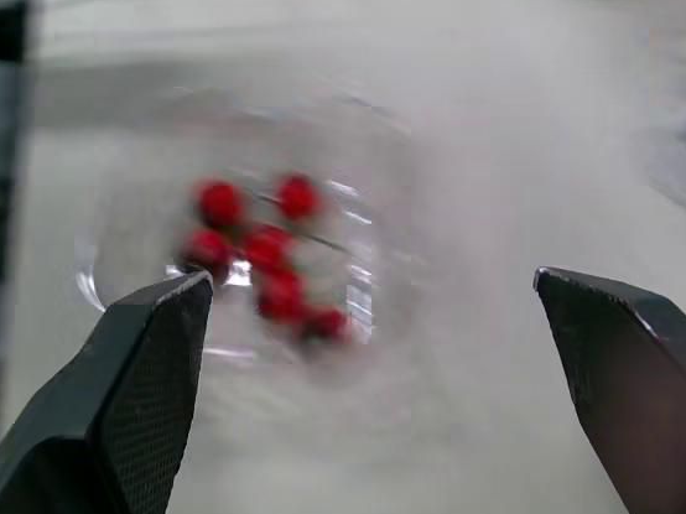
distant one of the spot at pixel (39, 84), the spot at pixel (164, 244): spot at pixel (39, 84)
depth of the spot at pixel (648, 336) (cm): 6.9
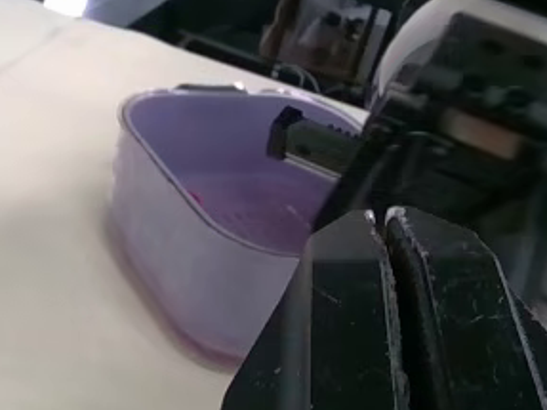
distant one of the spot at pixel (372, 389), the spot at pixel (117, 386): spot at pixel (117, 386)
depth of the spot at pixel (452, 69) (cm): 16.4
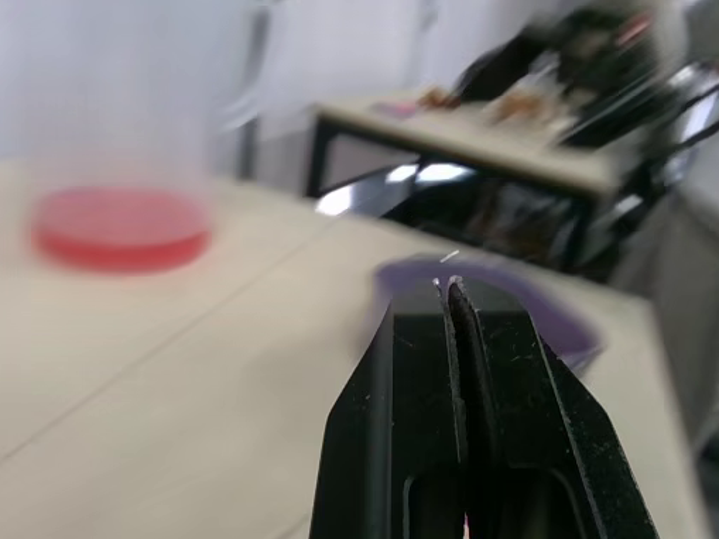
distant one of the spot at pixel (209, 246), the spot at pixel (91, 412): spot at pixel (209, 246)
depth of the spot at pixel (449, 391) (cm): 6.4
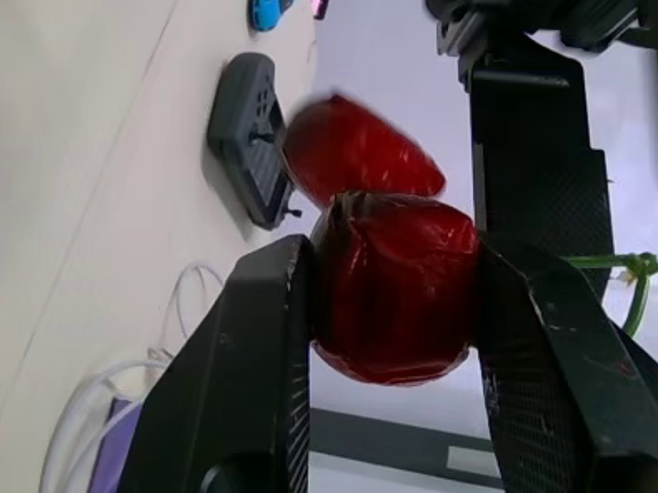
distant one of the spot at pixel (42, 360), the spot at pixel (447, 45): spot at pixel (42, 360)
depth of the spot at pixel (60, 417) (cm): 34.4
